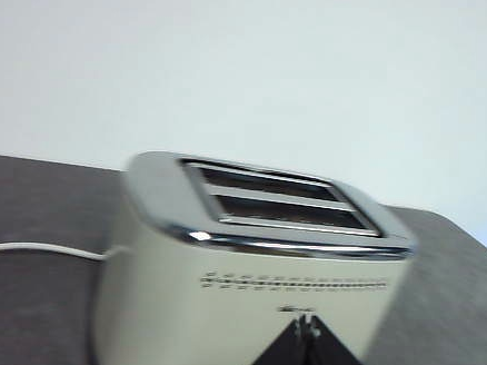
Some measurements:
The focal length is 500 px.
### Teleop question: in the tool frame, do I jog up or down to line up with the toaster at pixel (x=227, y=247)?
down

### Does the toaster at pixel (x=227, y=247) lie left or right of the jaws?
left

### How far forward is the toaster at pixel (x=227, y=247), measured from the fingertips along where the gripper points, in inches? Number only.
8.0

